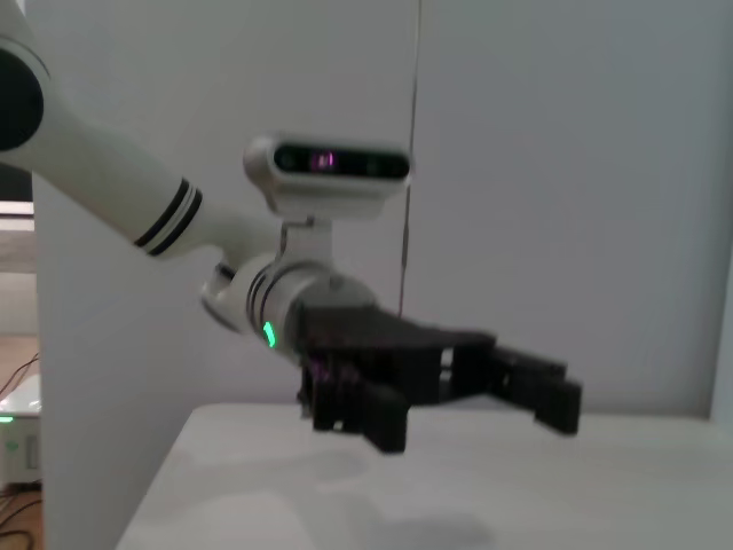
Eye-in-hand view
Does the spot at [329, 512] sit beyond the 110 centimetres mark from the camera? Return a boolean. false
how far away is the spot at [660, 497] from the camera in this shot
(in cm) 62.5 centimetres
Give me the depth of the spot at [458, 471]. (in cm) 63.8 centimetres
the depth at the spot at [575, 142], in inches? 29.9 inches
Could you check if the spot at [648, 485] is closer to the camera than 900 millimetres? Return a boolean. true
